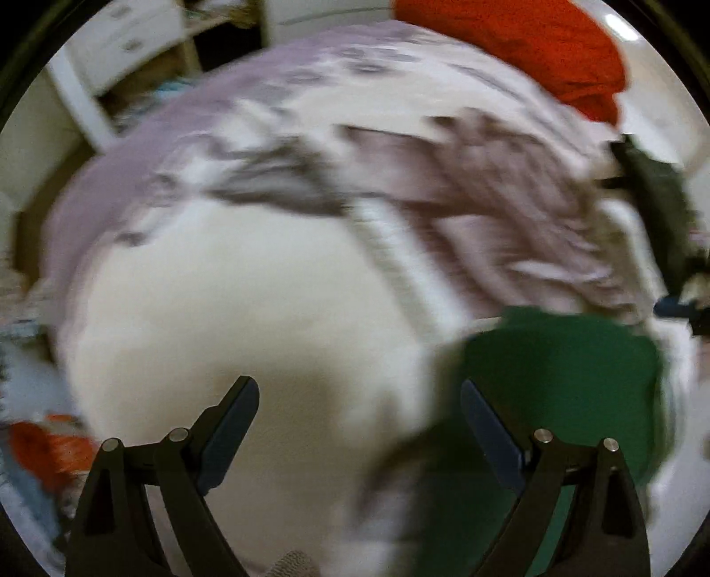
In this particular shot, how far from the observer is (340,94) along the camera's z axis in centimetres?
30.3

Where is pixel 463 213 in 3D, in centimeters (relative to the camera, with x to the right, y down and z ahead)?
(10.4, -8.8, 24.6)

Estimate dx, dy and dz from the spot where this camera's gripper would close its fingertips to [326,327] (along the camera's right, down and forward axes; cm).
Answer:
(-2.4, -1.6, 7.0)

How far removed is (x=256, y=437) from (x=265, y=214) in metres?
0.186

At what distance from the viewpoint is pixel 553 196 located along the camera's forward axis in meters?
0.287

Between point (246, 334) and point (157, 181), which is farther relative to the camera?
point (157, 181)

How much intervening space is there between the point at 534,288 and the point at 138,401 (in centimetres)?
38.6

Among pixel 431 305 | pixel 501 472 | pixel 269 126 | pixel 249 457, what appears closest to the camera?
pixel 501 472

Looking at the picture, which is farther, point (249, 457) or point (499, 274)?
point (499, 274)

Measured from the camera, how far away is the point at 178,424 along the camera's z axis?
0.167 meters

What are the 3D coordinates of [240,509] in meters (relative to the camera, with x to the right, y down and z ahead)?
(-0.093, 0.163, 0.153)

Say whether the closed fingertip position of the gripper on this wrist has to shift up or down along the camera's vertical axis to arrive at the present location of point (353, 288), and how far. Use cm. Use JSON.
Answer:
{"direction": "up", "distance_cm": 4.5}

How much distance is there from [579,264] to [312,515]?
0.389 m

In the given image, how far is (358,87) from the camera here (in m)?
0.313

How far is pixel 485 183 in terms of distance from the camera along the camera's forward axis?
26.6cm

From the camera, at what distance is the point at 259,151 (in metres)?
0.256

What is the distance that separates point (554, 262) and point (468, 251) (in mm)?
122

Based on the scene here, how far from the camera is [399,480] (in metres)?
0.172

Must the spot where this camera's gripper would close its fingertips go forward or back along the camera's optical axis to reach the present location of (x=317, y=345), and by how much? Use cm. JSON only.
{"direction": "forward", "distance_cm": 6.6}

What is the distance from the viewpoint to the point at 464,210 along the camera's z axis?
248 mm

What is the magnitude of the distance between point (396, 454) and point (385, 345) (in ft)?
0.273

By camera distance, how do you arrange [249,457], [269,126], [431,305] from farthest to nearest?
1. [269,126]
2. [431,305]
3. [249,457]

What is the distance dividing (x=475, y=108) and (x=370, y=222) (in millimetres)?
311

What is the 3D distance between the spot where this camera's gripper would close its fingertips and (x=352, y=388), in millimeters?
65

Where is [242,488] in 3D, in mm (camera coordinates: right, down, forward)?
(-89, 142, 159)

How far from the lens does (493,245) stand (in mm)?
240
